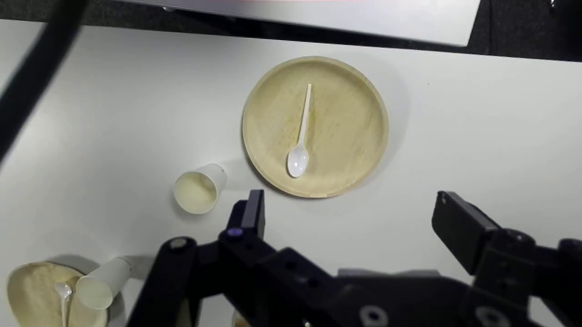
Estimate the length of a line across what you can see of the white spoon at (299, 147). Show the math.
Real span ~ 15.1 cm
Opposite edges: (294, 177), (310, 94)
Apparent span = sqrt((310 - 294)**2 + (177 - 94)**2) = 85 px
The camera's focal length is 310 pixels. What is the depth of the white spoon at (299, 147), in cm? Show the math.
Distance = focal length * real span / apparent span = 310 * 15.1 / 85 = 55.1 cm
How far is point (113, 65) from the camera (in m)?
0.572
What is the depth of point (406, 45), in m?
0.532
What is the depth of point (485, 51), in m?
1.235
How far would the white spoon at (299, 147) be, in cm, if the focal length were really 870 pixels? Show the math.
Distance = focal length * real span / apparent span = 870 * 15.1 / 85 = 154.6 cm
